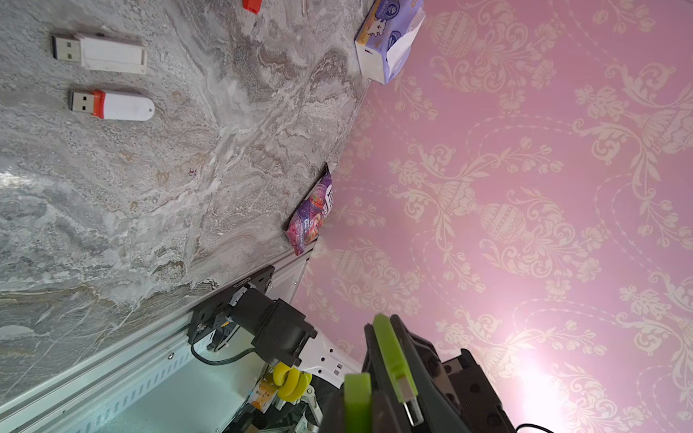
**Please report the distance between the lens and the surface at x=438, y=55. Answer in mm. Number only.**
676

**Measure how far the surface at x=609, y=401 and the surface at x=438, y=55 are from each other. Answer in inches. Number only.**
32.2

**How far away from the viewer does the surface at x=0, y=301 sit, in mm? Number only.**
226

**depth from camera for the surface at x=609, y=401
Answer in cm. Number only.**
65.9

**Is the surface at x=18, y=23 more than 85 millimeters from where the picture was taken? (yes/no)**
Yes

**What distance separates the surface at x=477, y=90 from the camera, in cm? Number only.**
66.1

